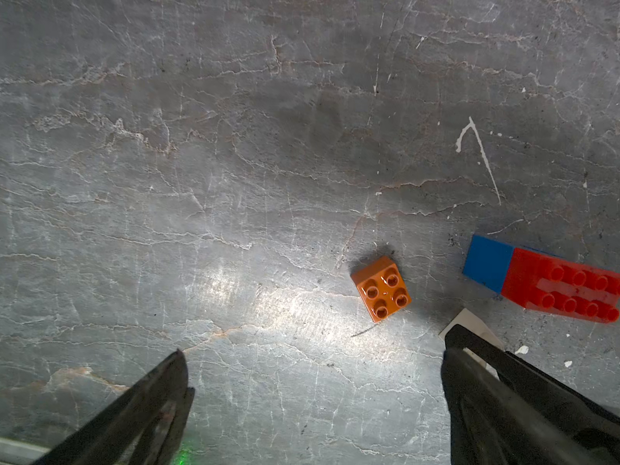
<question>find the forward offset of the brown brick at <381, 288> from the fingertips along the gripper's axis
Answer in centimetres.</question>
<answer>8.3 cm</answer>
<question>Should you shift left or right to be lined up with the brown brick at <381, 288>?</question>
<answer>right</answer>
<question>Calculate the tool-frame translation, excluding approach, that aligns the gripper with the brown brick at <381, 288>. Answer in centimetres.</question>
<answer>right: 4.4 cm, down: 3.3 cm</answer>
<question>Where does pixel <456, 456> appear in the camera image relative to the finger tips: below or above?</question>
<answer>below</answer>
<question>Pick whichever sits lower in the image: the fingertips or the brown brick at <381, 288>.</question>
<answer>the fingertips</answer>
